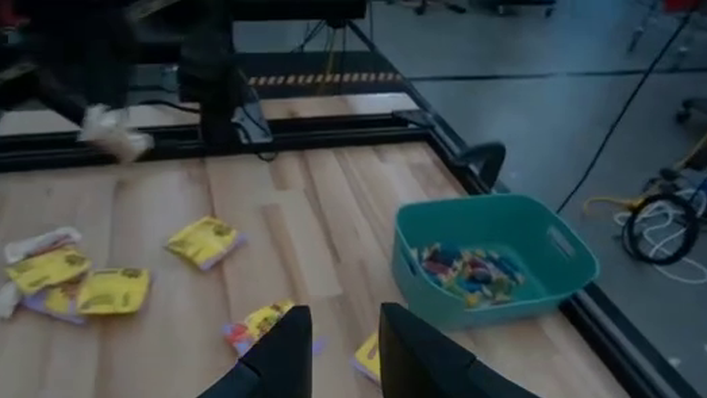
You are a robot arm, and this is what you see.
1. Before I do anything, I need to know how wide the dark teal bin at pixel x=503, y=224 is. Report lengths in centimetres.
About 21.8 cm.
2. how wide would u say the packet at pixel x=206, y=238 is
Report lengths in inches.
I'd put it at 2.8 in.
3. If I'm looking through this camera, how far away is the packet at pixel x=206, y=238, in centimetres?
I'd estimate 55.5 cm.
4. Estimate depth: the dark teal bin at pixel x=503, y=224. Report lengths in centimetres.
Maybe 56.8 cm.
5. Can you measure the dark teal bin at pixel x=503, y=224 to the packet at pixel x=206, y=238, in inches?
roughly 15.1 in
